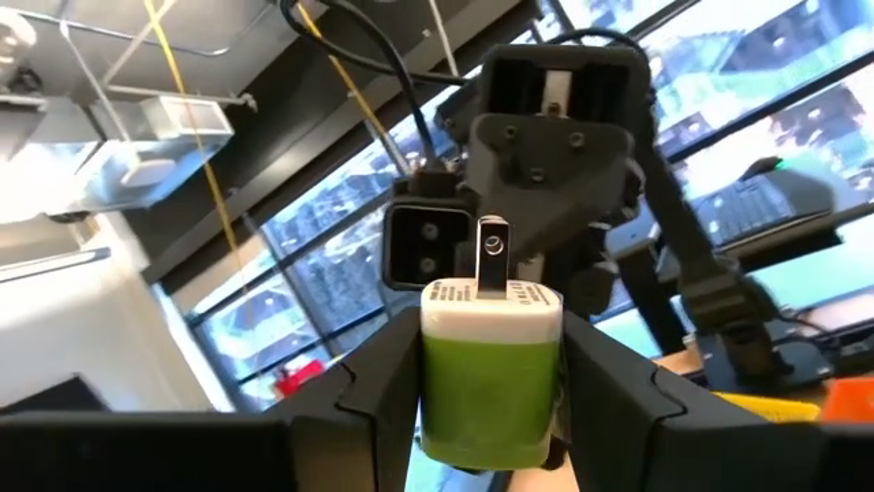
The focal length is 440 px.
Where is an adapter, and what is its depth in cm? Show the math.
Pixel: (489, 315)
Edge pixels: (424, 343), (559, 343)
Size in pixels = 559 - 424 = 135 px
Real size: about 2.7 cm
Distance = focal length * real size / size in pixels = 440 * 2.7 / 135 = 8.8 cm
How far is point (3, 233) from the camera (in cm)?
359.0
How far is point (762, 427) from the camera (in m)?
0.042
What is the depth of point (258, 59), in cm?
344.1
